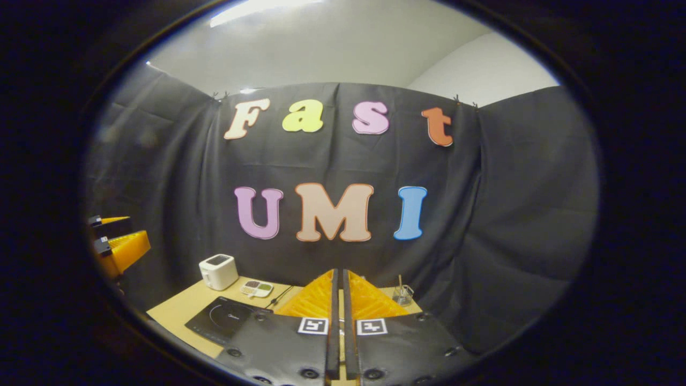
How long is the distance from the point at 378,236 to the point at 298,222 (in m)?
0.388

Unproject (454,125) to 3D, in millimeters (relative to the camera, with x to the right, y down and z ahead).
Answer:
(673, -491, 791)

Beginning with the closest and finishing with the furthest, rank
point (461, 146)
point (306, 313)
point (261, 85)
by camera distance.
point (306, 313), point (461, 146), point (261, 85)

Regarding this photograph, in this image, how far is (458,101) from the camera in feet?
2.632

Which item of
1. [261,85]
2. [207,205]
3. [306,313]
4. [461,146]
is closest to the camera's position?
[306,313]

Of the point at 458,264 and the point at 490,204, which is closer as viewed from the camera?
the point at 490,204

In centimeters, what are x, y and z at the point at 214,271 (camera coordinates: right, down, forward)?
(-58.2, 37.6, 53.2)

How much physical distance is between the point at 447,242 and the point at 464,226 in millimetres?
154

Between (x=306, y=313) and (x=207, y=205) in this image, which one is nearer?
(x=306, y=313)

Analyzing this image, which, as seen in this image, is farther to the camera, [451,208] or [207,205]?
[451,208]

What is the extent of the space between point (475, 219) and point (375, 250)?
647mm

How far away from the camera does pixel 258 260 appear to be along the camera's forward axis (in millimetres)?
757

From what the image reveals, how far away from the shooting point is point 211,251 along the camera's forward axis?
680mm

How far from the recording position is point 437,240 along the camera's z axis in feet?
2.649

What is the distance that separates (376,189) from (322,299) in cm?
71.7

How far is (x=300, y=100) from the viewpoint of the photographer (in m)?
0.770

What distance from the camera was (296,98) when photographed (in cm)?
77.1

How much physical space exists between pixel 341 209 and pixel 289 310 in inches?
27.43

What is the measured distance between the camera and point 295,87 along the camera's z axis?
2.556 feet

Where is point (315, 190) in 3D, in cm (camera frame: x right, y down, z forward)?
(-12.8, -3.4, 76.8)

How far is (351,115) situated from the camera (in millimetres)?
776

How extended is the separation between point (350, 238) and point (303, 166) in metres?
0.437

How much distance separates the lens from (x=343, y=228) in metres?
0.785
